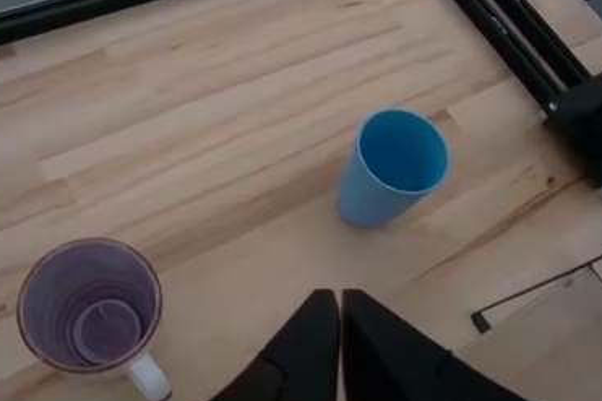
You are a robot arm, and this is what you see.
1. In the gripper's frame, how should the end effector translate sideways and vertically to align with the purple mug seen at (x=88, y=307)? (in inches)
left 6.4 inches, down 5.3 inches
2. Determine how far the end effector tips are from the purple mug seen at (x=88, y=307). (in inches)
12.9 inches
